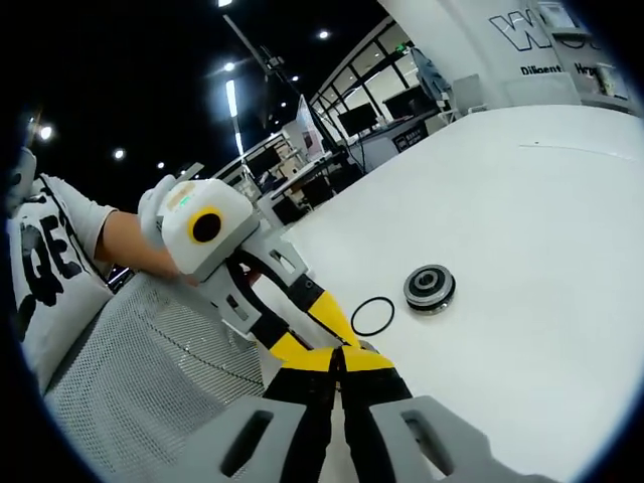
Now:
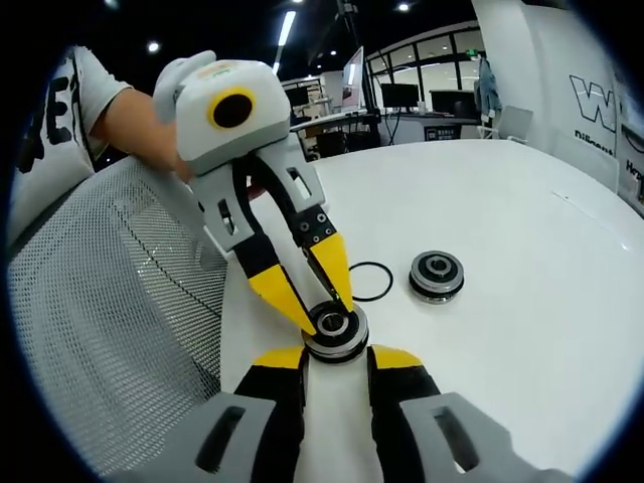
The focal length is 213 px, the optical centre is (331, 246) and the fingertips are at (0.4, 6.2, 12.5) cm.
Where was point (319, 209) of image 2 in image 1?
[305, 277]
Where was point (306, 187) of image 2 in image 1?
[289, 263]
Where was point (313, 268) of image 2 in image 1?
[319, 324]
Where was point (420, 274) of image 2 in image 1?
[412, 295]
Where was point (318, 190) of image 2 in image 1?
[299, 262]
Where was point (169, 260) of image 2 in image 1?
[204, 349]
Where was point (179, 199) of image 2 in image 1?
[194, 297]
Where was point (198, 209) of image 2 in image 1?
[213, 306]
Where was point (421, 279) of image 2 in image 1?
[414, 298]
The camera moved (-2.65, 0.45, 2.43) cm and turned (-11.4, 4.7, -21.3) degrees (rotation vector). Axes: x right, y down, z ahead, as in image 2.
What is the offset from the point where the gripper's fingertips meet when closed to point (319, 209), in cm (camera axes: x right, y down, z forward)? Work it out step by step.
Match in image 1: (305, 277)
Lens distortion: small
Corrected for the turn = (305, 277) rotated by (11.4, -4.7, 21.3) degrees = (286, 221)
Parallax in x = 286 - 319 = -33 px
Pixels from centre = 286 - 331 = -45 px
Depth = (focal length * move right - pixels from centre * move ahead) / parallax = (213 * (-2.65) - (-45) * 2.43) / (-33) = (-564.45 - (-109.35)) / (-33) = -455.1 / (-33) = 13.8 cm
Right of the camera = (x - centre x) * depth / focal length = (319 - 331) * 13.8 / 213 = -0.8 cm
Down from the camera = (y - centre y) * depth / focal length = (209 - 246) * 13.8 / 213 = -2.4 cm
From the fingertips = (right, down, depth) - fingertips = (-0.8, -2.4, 13.8) - (0.4, 6.2, 12.5) = (-1.2, -8.6, 1.3) cm
Between the fingers? no
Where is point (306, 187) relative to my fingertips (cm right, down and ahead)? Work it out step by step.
Match in image 1: (289, 263)
Lens distortion: small
Corrected for the turn = (289, 263) rotated by (11.4, -4.7, 21.3) degrees = (275, 201)
Parallax in x = 275 - 306 = -31 px
Pixels from centre = 275 - 331 = -56 px
Depth = (focal length * move right - pixels from centre * move ahead) / parallax = (213 * (-2.65) - (-56) * 2.43) / (-31) = (-564.45 - (-136.08)) / (-31) = -428.37 / (-31) = 13.8 cm
Right of the camera = (x - centre x) * depth / focal length = (306 - 331) * 13.8 / 213 = -1.6 cm
Down from the camera = (y - centre y) * depth / focal length = (187 - 246) * 13.8 / 213 = -3.8 cm
From the fingertips = (right, down, depth) - fingertips = (-1.6, -3.8, 13.8) - (0.4, 6.2, 12.5) = (-2.0, -10.0, 1.3) cm
Between the fingers? no
